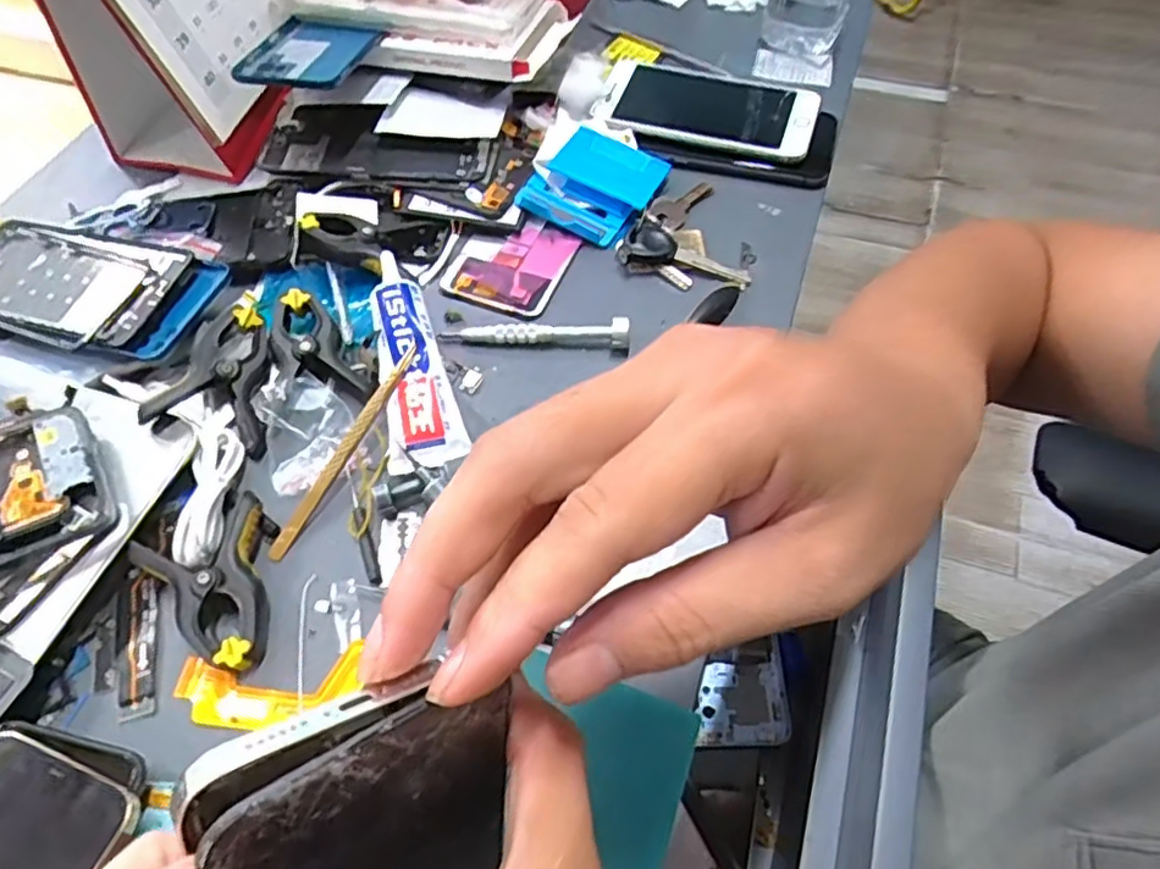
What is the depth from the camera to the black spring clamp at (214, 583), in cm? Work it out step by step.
Opposite edges: (243, 491), (243, 674)
Actual size parallel to the image plane ~ 8.7 cm
Apparent size = 674 - 491 = 183 px
Focal length ~ 720 px
Distance = focal length * actual size / apparent size = 720 * 8.7 / 183 = 34.2 cm
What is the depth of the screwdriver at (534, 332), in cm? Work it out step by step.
Opposite edges: (440, 339), (630, 328)
Actual size parallel to the image plane ~ 11.2 cm
Apparent size = sqrt((630 - 440)**2 + (339 - 328)**2) = 190 px
Distance = focal length * actual size / apparent size = 720 * 11.2 / 190 = 42.4 cm
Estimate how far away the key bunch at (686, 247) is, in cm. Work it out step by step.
Opposite edges: (627, 270), (746, 271)
Actual size parallel to the image plane ~ 7.7 cm
Apparent size = sqrt((746 - 627)**2 + (271 - 270)**2) = 119 px
Distance = focal length * actual size / apparent size = 720 * 7.7 / 119 = 46.6 cm
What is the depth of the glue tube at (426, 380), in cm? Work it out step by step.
Opposite edges: (385, 251), (411, 470)
Actual size parallel to the image plane ~ 12.4 cm
Apparent size = sqrt((411 - 385)**2 + (470 - 251)**2) = 221 px
Distance = focal length * actual size / apparent size = 720 * 12.4 / 221 = 40.4 cm
